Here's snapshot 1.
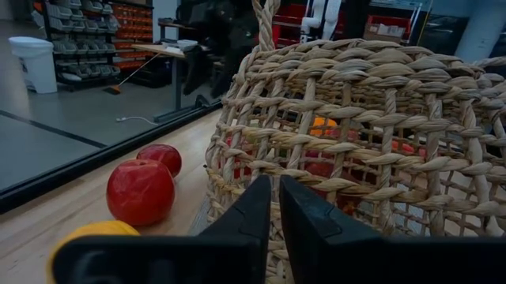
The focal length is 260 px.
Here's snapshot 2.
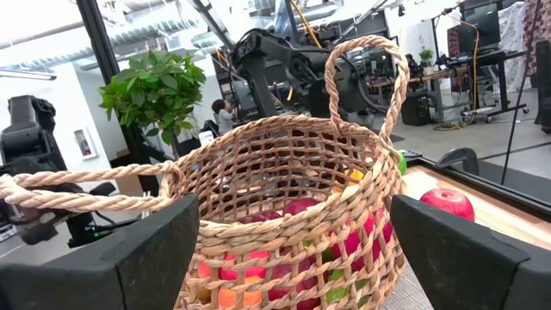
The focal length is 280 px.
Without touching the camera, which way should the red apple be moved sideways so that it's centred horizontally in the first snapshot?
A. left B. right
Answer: B
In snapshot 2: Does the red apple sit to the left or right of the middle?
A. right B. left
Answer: A
